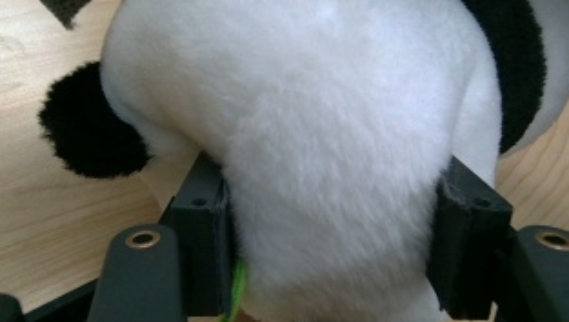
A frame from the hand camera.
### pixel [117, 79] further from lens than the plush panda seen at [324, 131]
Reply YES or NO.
YES

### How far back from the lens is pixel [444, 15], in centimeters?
Around 9.8 centimeters.

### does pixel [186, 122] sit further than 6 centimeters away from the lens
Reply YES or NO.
YES

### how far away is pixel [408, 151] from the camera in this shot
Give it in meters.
0.074 meters or so.

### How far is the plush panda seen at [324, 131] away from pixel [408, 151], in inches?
Estimated: 0.6 inches.

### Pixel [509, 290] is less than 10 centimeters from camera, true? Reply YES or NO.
YES

